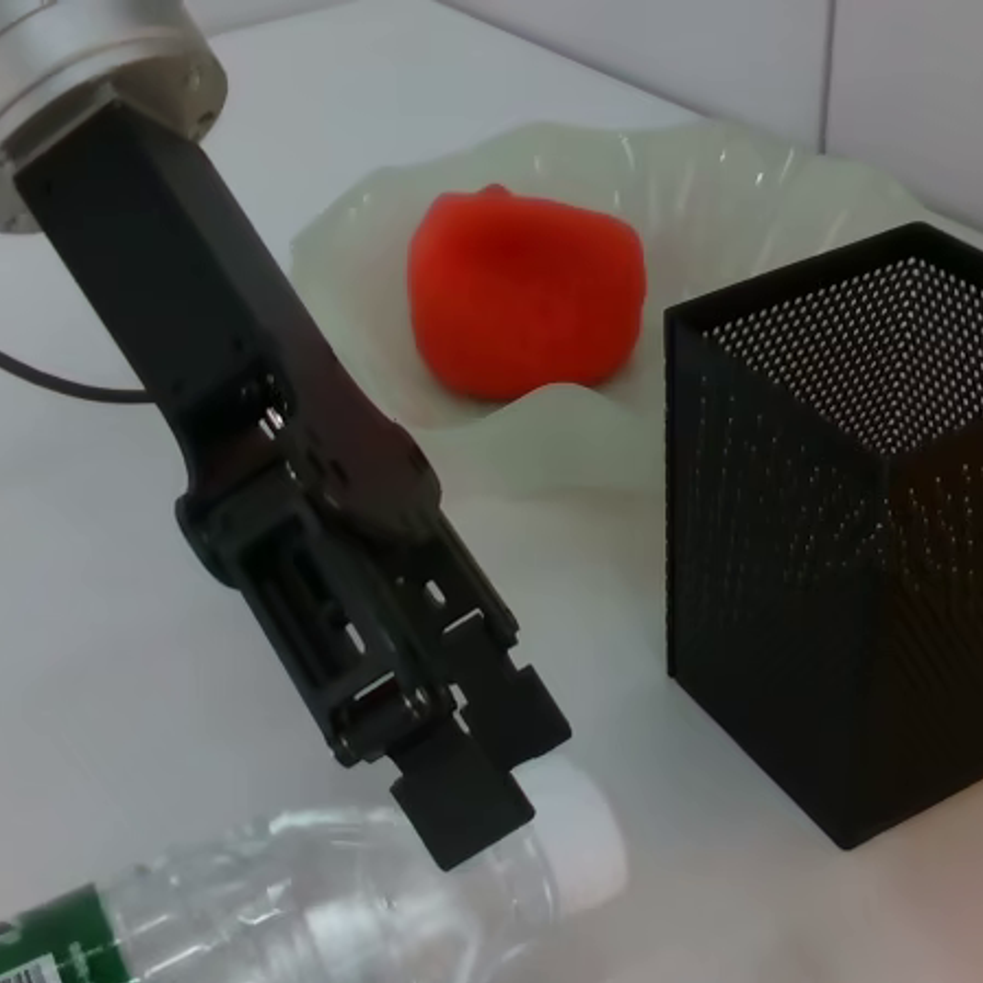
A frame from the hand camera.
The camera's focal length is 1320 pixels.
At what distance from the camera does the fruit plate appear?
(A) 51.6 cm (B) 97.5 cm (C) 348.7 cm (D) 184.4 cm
(A)
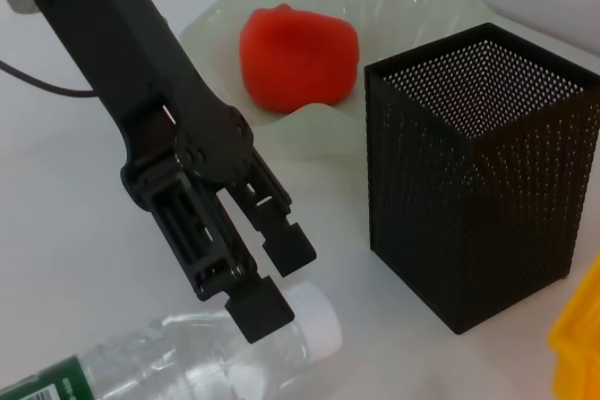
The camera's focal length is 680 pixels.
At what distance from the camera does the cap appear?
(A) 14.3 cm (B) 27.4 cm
(B)
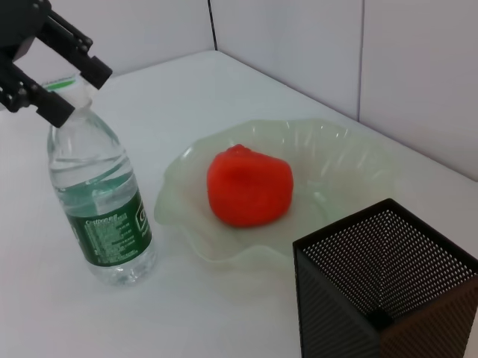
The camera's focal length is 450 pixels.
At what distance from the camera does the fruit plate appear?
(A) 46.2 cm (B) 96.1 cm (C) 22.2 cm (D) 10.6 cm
(A)
